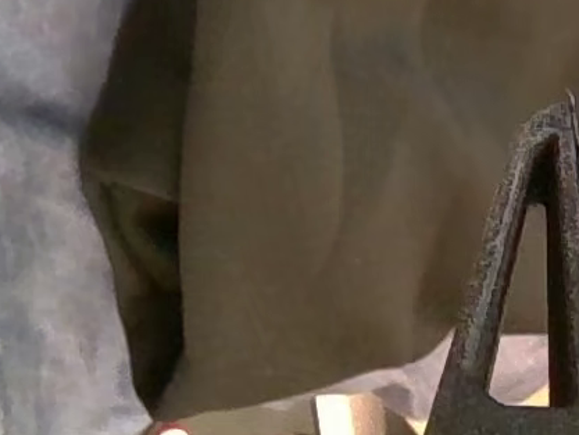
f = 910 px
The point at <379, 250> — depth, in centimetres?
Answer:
26.8 cm.
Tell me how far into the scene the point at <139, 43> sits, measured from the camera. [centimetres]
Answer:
25.4 cm.
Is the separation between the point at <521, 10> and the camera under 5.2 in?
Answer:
No.
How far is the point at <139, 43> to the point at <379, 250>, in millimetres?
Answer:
87 mm.
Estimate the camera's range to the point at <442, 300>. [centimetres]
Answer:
28.9 cm.
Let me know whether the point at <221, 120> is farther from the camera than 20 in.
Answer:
No.
